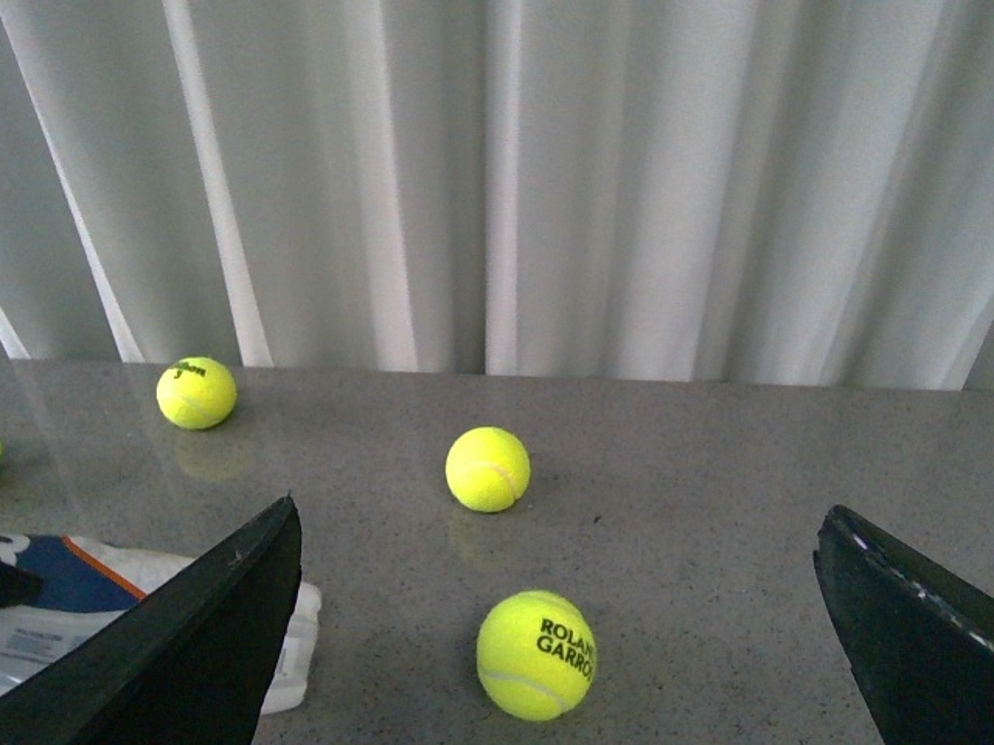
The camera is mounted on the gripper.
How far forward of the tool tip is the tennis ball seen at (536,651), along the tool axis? approx. 13.8 cm
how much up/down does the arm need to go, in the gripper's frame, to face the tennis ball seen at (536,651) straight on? 22.3 cm down
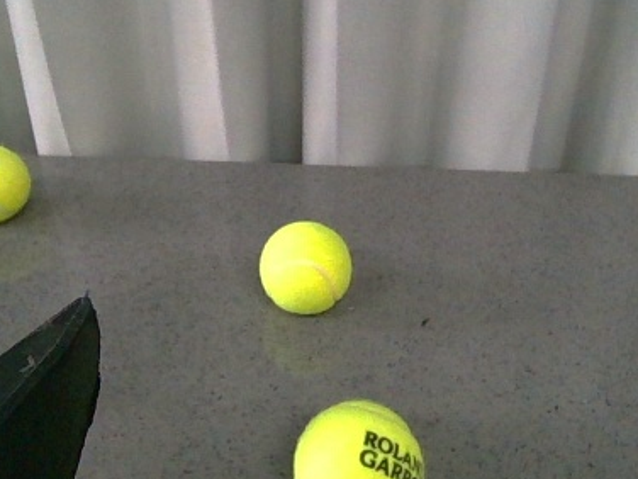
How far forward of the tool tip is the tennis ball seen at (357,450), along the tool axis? approx. 14.5 cm
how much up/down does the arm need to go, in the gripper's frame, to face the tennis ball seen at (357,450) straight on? 22.0 cm down
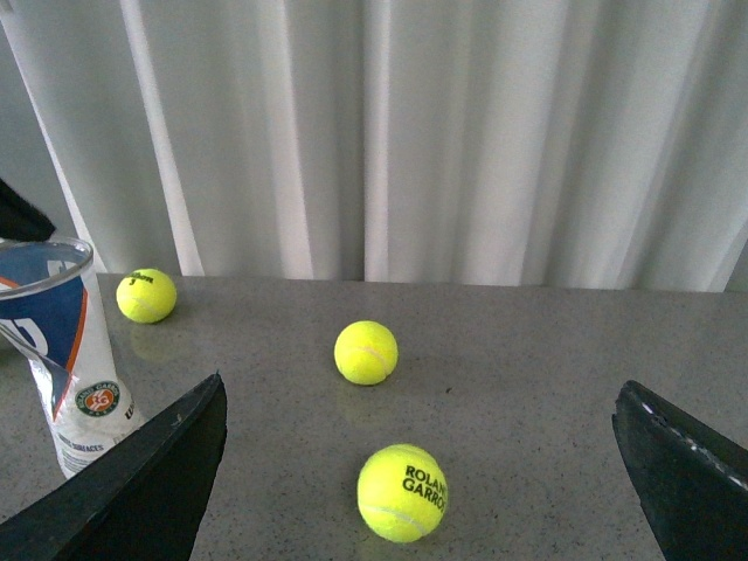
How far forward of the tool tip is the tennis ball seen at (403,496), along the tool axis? approx. 13.5 cm
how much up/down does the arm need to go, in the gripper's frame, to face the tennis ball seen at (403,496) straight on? 22.4 cm down
